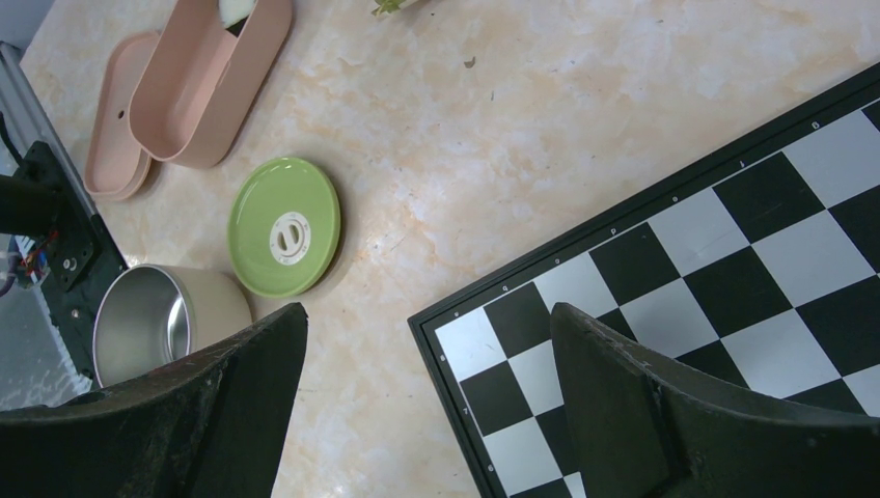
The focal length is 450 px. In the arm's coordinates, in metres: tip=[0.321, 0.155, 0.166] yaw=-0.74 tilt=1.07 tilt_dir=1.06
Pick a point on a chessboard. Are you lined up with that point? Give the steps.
Chessboard: at (722, 267)
Where the gripper would land if lowered vertically: (517, 317)
Offset right in the picture ≈ 0.109 m
Offset up in the picture ≈ 0.025 m
Picture right, in the arm's axes = (cos(yaw), sin(yaw)) = (cos(-0.74), sin(-0.74)) = (0.738, -0.674)
Picture up, in the arm's axes = (-sin(yaw), cos(yaw)) = (0.674, 0.738)
Move = offset right * picture right + offset up * picture up = 0.109 * (0.738, -0.674) + 0.025 * (0.674, 0.738) = (0.097, -0.055) m
New position = tip + move = (0.321, 0.155) + (0.097, -0.055) = (0.418, 0.100) m
Length of the move = sqrt(0.097^2 + (-0.055)^2) = 0.112 m
Lined up (within 0.02 m)? 0.112 >= 0.02, so no
